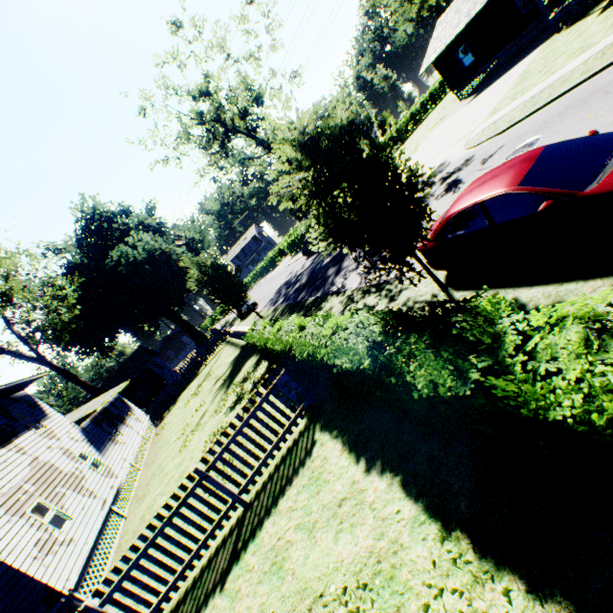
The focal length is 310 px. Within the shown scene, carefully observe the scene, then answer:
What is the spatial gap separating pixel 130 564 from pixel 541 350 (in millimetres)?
8697

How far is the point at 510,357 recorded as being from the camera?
3.03 m

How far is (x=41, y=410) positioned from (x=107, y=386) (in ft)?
68.3

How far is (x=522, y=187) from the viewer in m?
5.18

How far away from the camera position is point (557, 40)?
57.1 ft

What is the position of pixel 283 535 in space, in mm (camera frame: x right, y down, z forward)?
(-443, 4333, 5789)

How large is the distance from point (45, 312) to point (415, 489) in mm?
40095

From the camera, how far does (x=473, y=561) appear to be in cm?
333

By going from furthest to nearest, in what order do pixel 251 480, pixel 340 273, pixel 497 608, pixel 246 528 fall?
pixel 340 273, pixel 251 480, pixel 246 528, pixel 497 608

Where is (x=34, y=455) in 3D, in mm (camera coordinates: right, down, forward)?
(-11856, 6503, 13383)

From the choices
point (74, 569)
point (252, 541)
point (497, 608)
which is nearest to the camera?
point (497, 608)

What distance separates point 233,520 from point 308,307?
10.3 metres

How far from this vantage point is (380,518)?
178 inches

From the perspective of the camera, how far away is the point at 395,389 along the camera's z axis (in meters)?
4.73

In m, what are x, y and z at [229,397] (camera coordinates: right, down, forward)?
(-3.97, 4.71, 15.77)

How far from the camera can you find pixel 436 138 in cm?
2484

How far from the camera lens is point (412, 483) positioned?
4547 mm

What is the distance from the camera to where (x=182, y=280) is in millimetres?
50781

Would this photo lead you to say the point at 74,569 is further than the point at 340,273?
No

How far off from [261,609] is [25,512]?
10.9 metres

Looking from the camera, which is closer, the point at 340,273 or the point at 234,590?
the point at 234,590

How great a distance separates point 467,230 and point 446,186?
867cm

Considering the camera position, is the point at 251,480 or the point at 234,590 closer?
the point at 234,590
